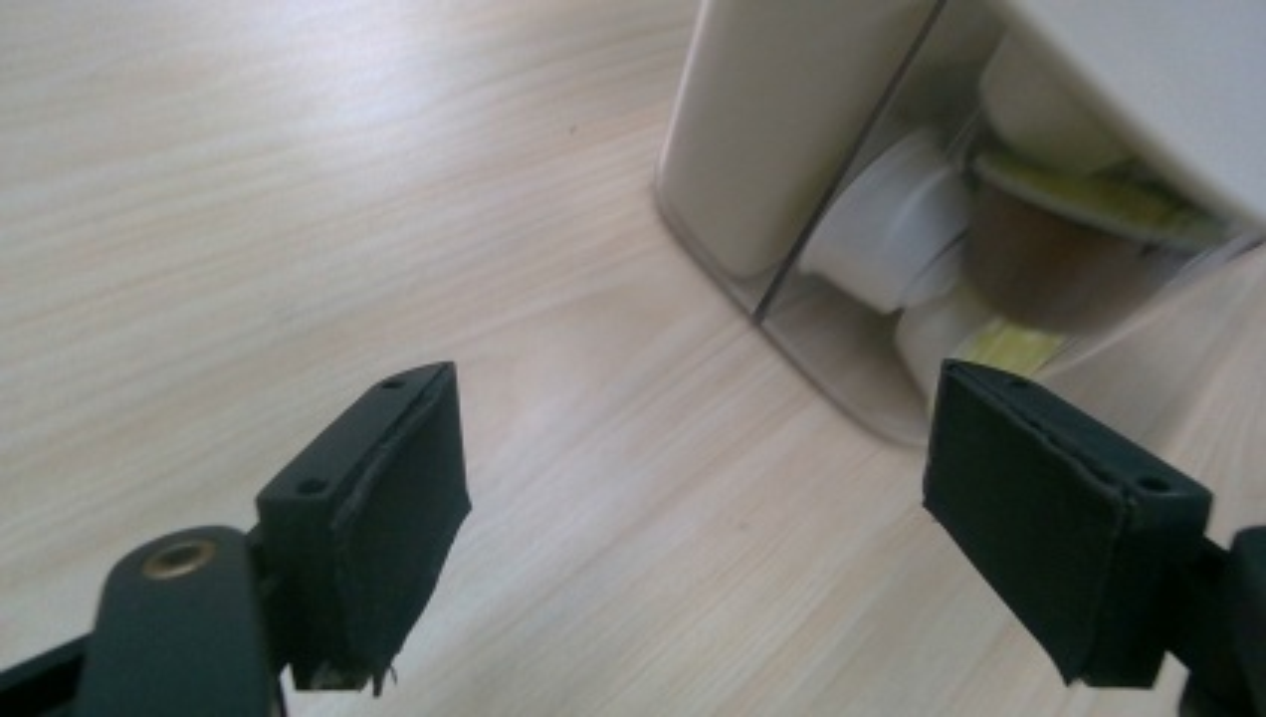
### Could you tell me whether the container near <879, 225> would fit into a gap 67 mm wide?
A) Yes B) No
A)

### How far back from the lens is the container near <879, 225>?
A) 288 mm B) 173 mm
B)

